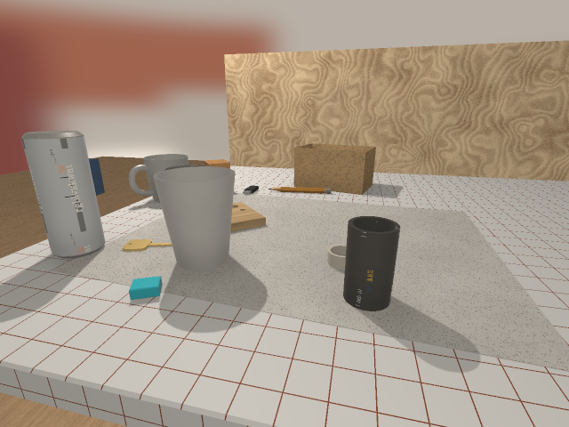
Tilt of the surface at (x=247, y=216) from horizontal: 2°
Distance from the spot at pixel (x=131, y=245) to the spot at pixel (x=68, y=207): 8 cm
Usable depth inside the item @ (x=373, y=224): 6 cm
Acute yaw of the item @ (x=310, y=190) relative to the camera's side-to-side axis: 7°
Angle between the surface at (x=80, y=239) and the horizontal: 90°
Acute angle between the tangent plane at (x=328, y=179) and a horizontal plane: 90°
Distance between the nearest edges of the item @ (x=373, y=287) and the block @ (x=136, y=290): 16 cm
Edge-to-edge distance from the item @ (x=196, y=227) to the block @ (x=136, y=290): 3 cm
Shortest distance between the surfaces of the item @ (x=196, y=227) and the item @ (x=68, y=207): 9 cm
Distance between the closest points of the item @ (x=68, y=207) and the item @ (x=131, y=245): 2 cm
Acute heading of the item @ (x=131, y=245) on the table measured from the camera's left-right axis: 2°
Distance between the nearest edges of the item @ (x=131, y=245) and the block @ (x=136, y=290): 8 cm
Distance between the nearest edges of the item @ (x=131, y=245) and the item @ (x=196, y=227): 3 cm
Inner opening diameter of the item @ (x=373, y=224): 3 cm
